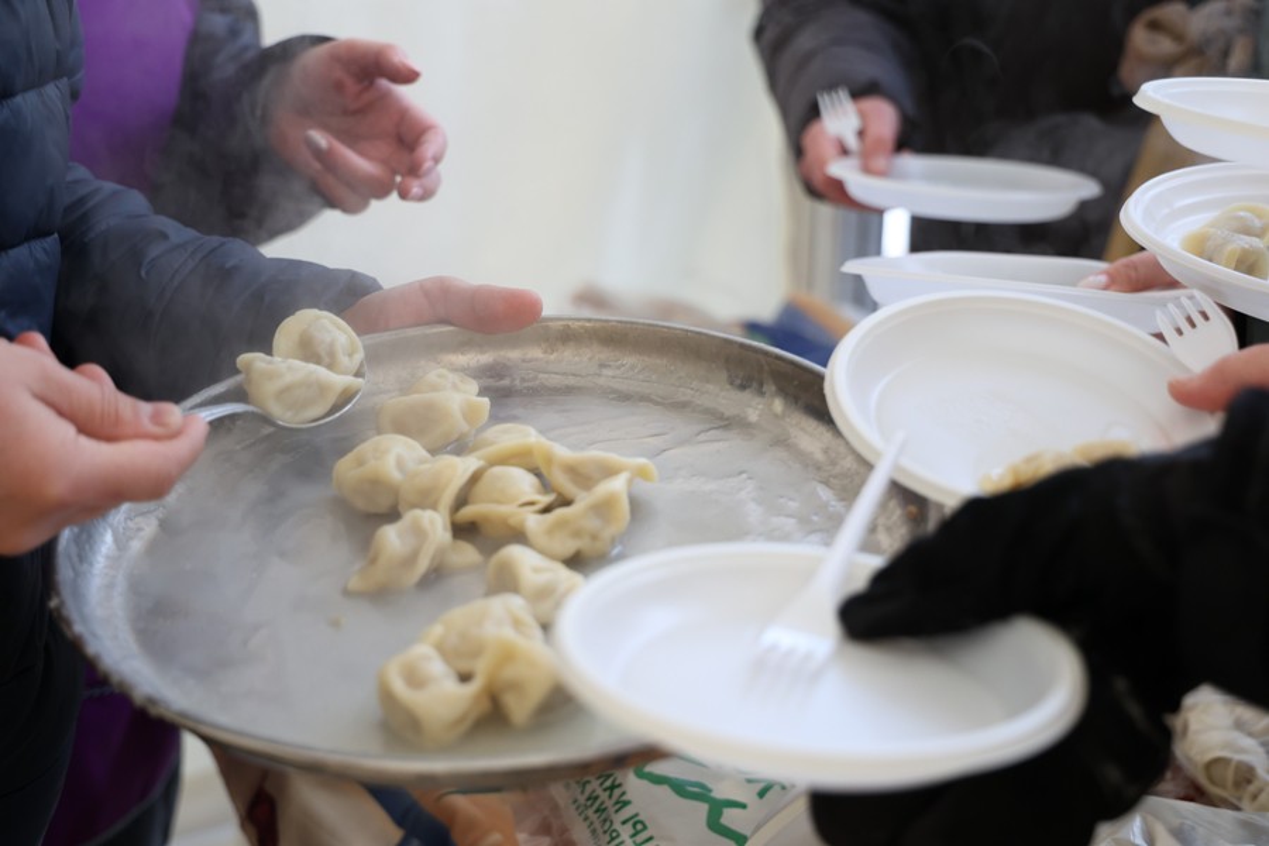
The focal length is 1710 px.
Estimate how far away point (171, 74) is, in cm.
117.8
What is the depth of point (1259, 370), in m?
0.783
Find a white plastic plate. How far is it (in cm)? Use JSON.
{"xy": [828, 721], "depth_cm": 65.0}
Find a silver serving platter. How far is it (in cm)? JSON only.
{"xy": [293, 543], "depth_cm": 87.8}
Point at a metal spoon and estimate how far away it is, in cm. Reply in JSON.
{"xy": [274, 420], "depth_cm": 96.8}
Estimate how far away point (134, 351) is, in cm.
105.7
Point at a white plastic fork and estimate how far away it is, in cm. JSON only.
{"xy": [822, 592], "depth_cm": 68.6}
